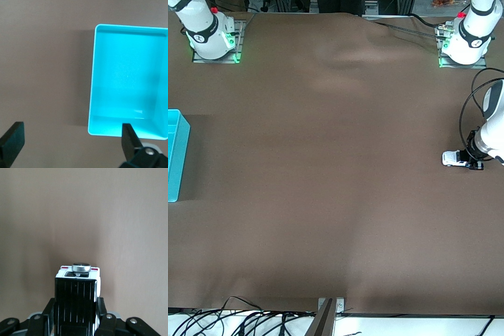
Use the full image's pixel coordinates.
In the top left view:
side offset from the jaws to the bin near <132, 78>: 17.1 centimetres to the right.
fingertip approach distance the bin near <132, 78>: 39.3 centimetres.
